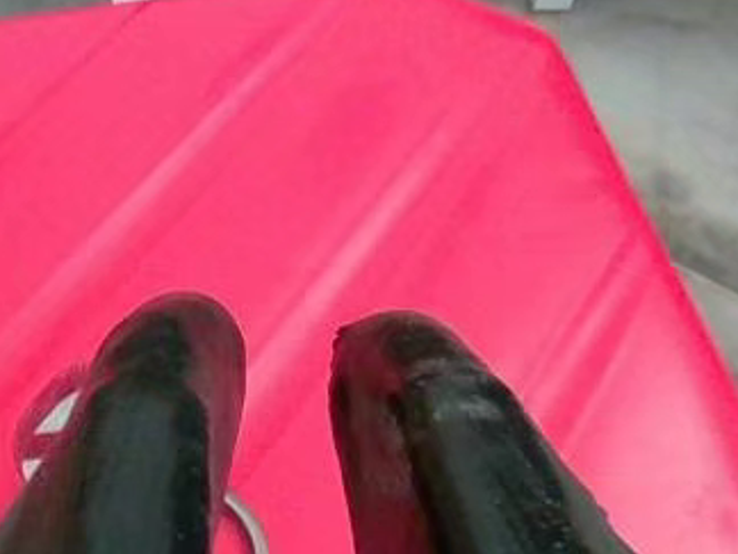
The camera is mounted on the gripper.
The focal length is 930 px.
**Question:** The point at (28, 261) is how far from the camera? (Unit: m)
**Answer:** 0.203m.

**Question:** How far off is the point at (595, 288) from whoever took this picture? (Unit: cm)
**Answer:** 20.9cm.

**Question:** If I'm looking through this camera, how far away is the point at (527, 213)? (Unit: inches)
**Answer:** 8.7in.

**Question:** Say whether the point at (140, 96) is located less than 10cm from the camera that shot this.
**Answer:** Nope.

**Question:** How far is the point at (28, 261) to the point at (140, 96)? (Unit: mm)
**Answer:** 57mm.

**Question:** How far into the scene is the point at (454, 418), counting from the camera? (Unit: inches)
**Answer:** 2.8in.

